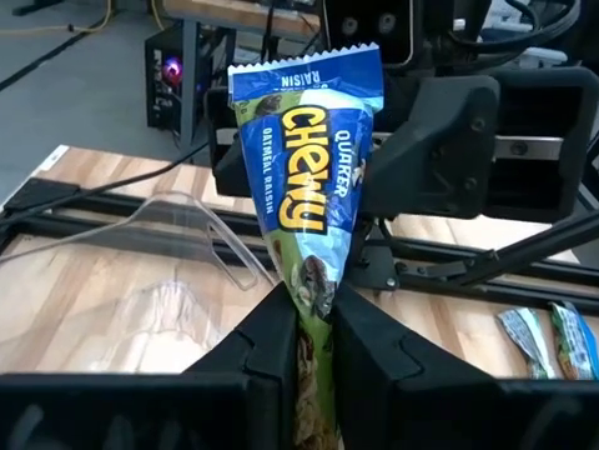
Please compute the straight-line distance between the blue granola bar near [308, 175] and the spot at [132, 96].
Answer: 2857 millimeters
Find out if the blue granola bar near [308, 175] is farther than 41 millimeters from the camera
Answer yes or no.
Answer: Yes
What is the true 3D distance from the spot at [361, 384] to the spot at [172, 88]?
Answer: 2330 millimeters
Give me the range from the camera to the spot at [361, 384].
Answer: 72 millimeters
